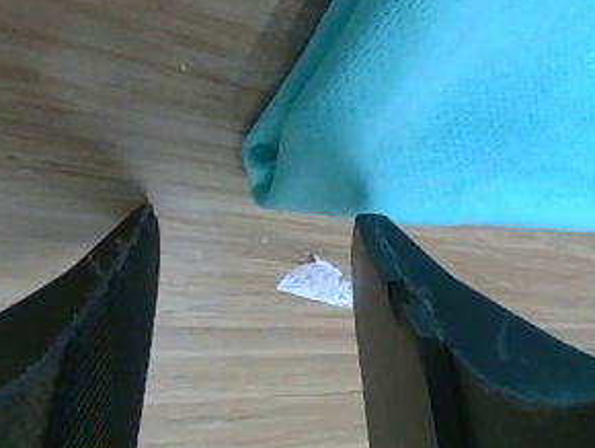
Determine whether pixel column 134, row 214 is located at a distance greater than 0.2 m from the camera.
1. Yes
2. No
2
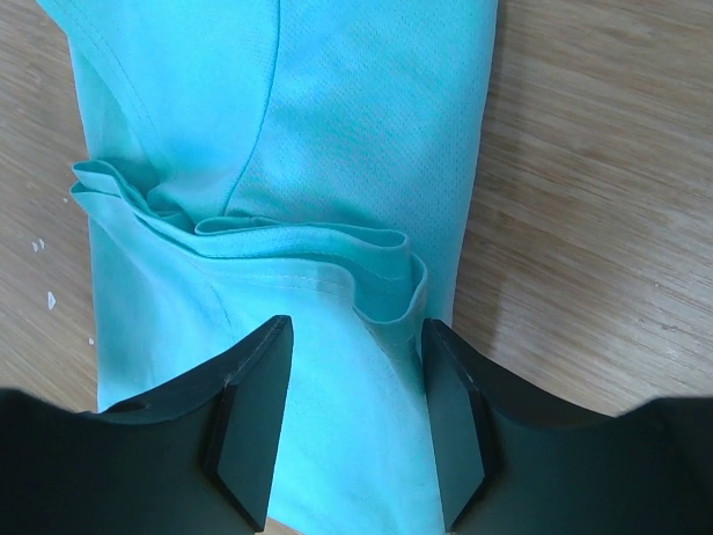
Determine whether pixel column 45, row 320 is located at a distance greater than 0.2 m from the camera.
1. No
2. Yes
2
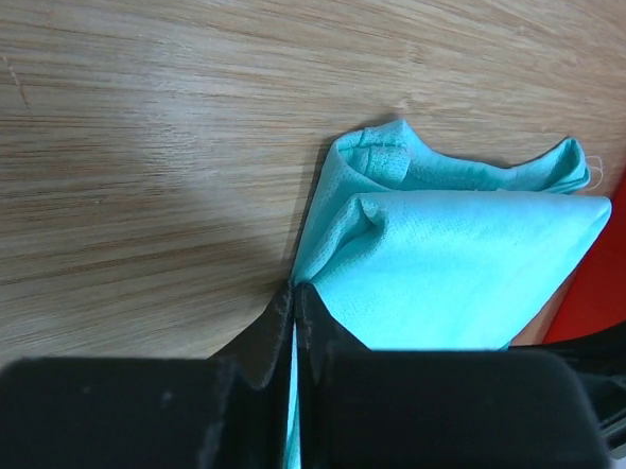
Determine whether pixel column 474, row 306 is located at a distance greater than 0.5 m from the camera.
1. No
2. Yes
1
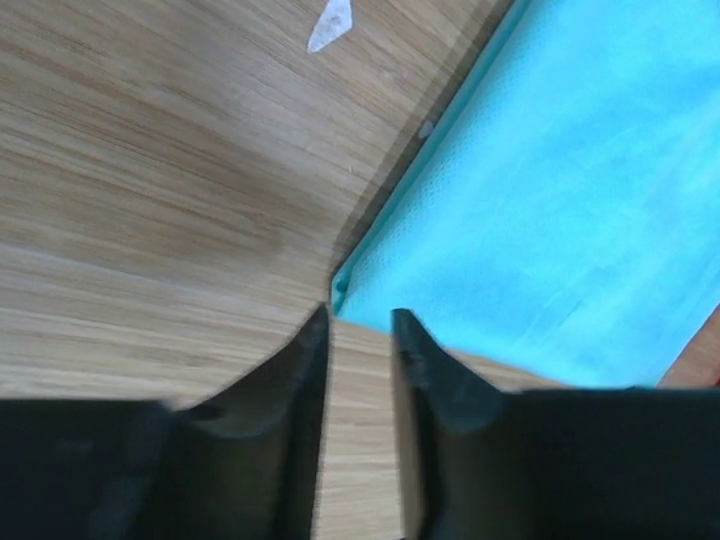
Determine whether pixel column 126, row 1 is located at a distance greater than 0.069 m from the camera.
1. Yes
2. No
1
